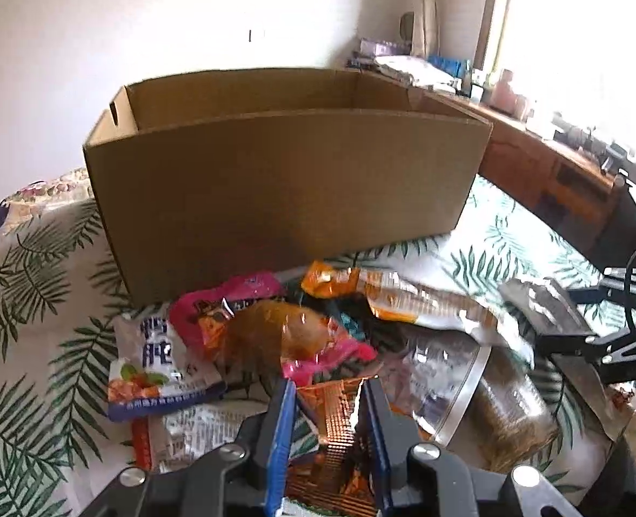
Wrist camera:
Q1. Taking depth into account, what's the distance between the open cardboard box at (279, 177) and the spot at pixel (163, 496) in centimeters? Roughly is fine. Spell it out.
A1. Seventeen centimetres

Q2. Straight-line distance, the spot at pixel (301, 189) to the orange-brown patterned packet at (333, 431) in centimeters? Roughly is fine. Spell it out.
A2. Fifteen centimetres

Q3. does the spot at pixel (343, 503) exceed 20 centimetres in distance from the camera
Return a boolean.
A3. False

